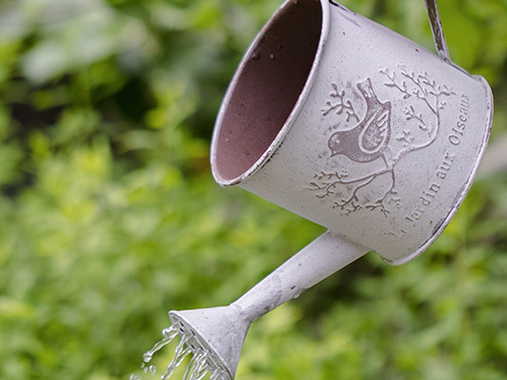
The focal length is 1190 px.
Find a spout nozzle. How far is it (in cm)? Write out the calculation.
Pixel: (215, 337)
Edge pixels: (189, 310), (238, 365)
Span in the image = √((238 − 189)² + (365 − 310)²) = 74 px
True span ≈ 4.0 cm
Distance = focal length × true span ÷ span in the image = 1190 × 4.0 ÷ 74 = 64.3 cm
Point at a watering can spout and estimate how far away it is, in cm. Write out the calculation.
Pixel: (259, 302)
Edge pixels: (191, 349), (348, 240)
Span in the image = √((348 − 191)² + (349 − 240)²) = 191 px
True span ≈ 10.6 cm
Distance = focal length × true span ÷ span in the image = 1190 × 10.6 ÷ 191 = 66.0 cm
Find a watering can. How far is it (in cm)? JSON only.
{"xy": [342, 146], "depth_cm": 63.7}
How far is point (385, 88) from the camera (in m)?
0.65
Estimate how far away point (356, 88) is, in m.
0.64
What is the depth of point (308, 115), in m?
0.63
